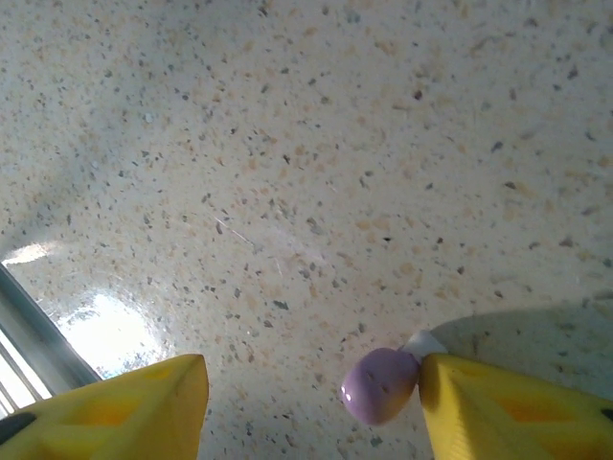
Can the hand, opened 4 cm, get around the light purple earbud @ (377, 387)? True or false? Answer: true
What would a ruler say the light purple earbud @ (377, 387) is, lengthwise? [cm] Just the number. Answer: 2
